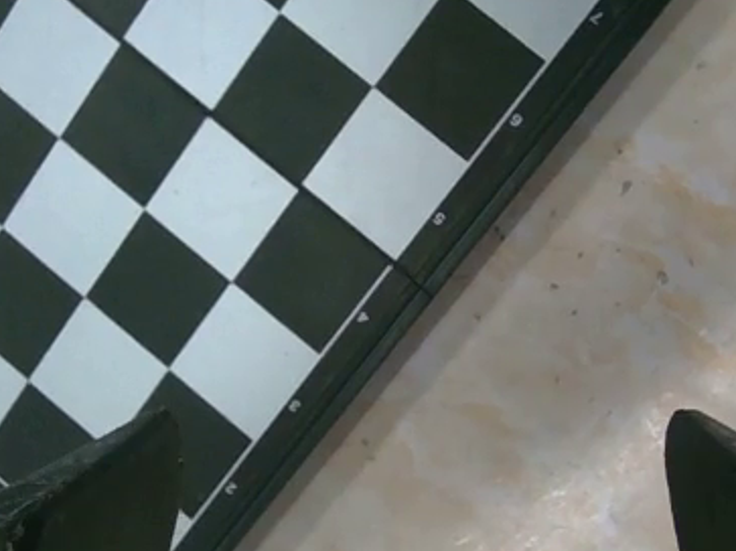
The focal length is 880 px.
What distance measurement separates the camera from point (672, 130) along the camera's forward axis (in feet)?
0.841

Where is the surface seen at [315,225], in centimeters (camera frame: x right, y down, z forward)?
(-1.5, -1.5, 27.1)

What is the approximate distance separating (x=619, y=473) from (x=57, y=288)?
193 millimetres

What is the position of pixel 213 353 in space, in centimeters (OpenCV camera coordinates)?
(-4.8, 2.5, 28.3)

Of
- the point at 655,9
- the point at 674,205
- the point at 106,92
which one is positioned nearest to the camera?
the point at 655,9

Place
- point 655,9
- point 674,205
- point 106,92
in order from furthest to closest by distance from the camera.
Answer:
point 106,92 → point 674,205 → point 655,9

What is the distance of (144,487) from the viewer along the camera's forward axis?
0.132 metres

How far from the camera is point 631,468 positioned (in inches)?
10.52

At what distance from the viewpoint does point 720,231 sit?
255mm

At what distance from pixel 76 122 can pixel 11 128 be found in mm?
23

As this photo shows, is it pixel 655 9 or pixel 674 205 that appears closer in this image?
pixel 655 9

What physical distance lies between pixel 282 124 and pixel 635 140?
107 mm

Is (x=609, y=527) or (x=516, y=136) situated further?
(x=609, y=527)

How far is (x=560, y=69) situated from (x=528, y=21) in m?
0.017

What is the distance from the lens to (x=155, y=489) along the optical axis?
5.34 inches

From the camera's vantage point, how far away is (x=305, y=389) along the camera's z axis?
0.895 feet

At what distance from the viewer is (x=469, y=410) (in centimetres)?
27.9

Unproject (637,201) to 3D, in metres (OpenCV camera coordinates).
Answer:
(0.082, -0.022, 0.260)

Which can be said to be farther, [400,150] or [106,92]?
[106,92]

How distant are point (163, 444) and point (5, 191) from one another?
7.49 inches

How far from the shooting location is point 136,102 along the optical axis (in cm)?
28.5

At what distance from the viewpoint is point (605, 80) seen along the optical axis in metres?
0.241

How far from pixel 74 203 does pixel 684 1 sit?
0.201 m
